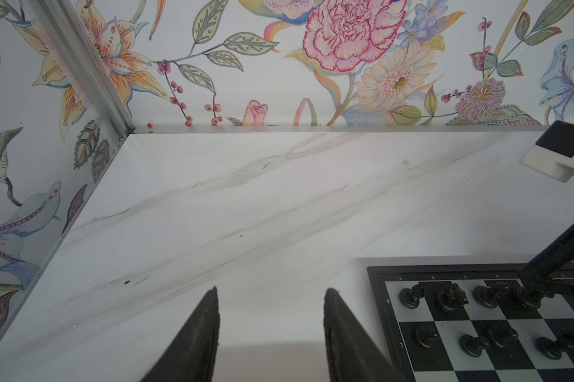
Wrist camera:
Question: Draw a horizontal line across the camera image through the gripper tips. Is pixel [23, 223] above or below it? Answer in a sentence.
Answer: In the camera image, pixel [23, 223] is above the gripper tips.

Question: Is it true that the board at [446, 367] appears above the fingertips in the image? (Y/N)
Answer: N.

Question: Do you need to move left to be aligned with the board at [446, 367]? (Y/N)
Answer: N

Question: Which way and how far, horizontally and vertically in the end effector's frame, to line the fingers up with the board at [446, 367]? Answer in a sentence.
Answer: To center the board at [446, 367] on the tool axis, the gripper moves 0.155 meters to the right and 0.145 meters down.

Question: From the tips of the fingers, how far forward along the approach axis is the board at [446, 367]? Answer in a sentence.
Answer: The approach depth from the fingertips to the board at [446, 367] is about 0.045 meters.

